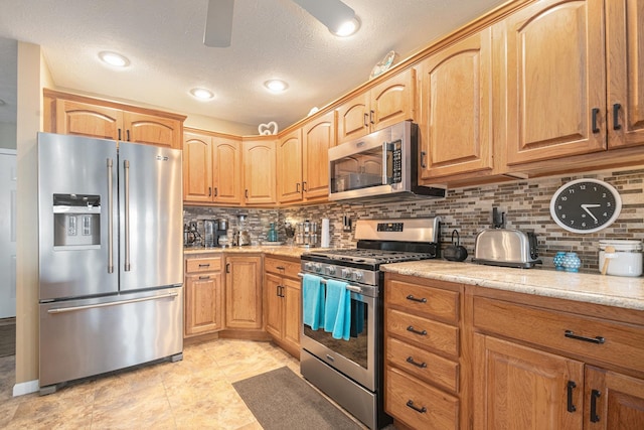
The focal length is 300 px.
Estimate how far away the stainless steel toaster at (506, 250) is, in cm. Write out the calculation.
Edges: (474, 244), (537, 250)
Actual size ≈ 34.7 cm
Size in pixels = sqrt((537 - 474)^2 + (250 - 244)^2) = 63 px
Depth = focal length * actual size / size in pixels = 300 * 34.7 / 63 = 165.2 cm
